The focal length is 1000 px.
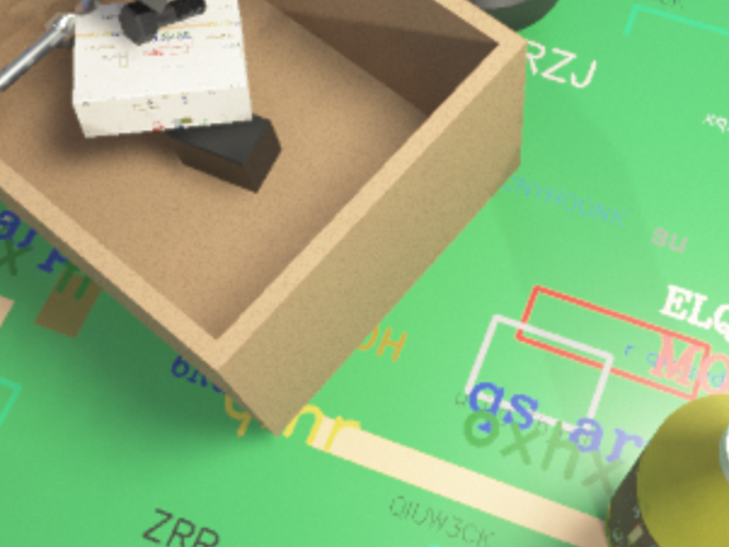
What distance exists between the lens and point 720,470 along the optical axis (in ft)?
1.046

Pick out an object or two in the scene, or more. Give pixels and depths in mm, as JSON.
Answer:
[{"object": "block", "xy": [228, 151], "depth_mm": 538}]

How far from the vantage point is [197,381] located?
53.2cm

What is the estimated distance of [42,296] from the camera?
0.561 m

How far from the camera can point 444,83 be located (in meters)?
0.523

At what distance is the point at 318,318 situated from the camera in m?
0.457

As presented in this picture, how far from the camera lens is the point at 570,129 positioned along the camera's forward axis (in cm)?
56.2

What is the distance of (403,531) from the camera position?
1.607ft
